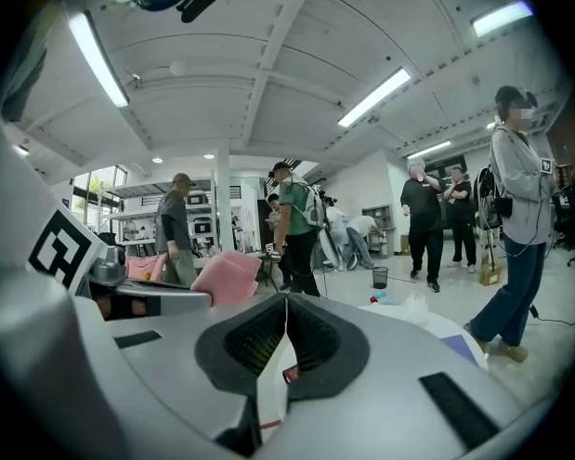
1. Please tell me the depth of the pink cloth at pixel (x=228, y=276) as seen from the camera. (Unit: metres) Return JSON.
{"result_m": 0.17}
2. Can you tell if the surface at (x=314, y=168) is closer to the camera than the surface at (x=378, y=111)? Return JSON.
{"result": false}
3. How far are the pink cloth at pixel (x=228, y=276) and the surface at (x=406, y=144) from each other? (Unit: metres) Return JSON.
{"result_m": 4.91}
